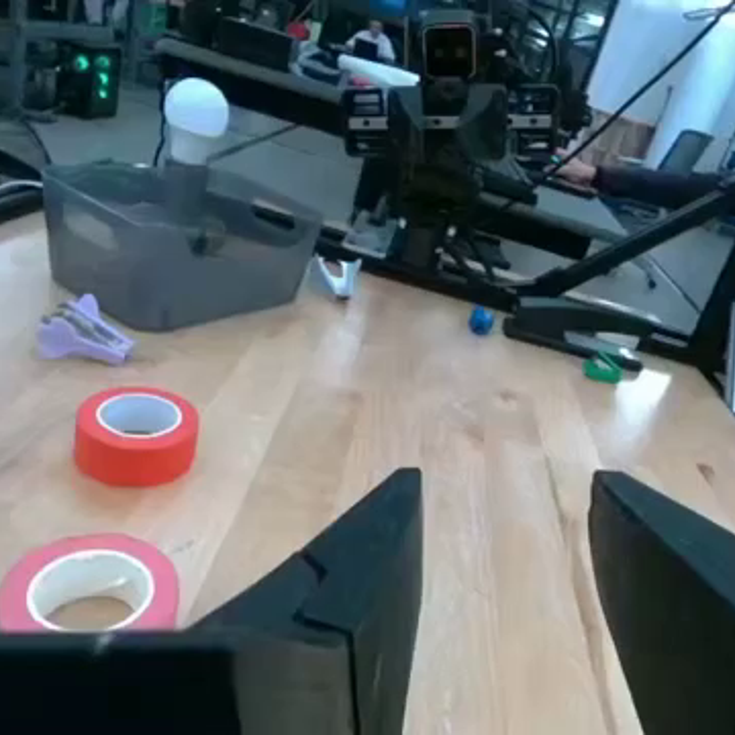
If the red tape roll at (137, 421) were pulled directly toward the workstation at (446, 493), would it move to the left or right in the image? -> right
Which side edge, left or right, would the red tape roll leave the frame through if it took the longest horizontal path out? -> right
